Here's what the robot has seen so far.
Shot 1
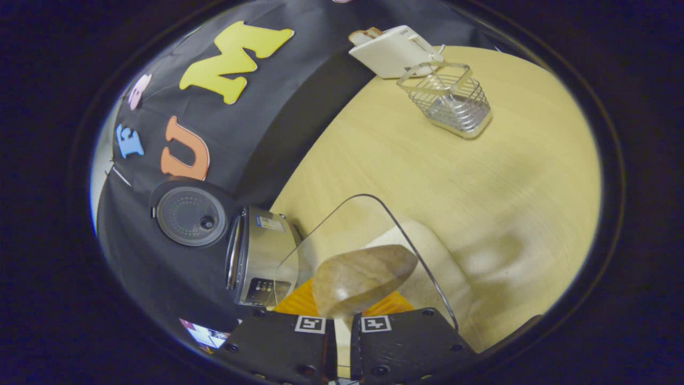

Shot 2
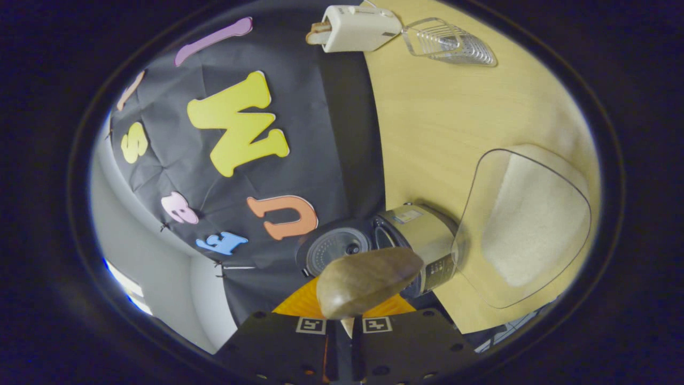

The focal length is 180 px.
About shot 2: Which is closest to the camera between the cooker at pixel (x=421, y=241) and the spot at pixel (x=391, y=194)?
The cooker at pixel (x=421, y=241)
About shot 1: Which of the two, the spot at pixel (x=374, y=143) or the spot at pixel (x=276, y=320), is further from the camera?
The spot at pixel (x=374, y=143)
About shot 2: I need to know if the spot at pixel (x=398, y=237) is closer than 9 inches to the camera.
No
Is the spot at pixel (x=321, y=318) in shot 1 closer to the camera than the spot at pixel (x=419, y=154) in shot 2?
Yes
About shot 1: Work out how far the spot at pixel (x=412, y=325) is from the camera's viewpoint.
Approx. 2.4 inches
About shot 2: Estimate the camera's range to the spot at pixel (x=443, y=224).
Approx. 13.7 inches
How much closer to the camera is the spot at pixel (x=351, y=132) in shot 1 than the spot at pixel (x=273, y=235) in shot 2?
15.5 inches
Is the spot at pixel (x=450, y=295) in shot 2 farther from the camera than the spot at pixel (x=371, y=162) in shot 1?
Yes
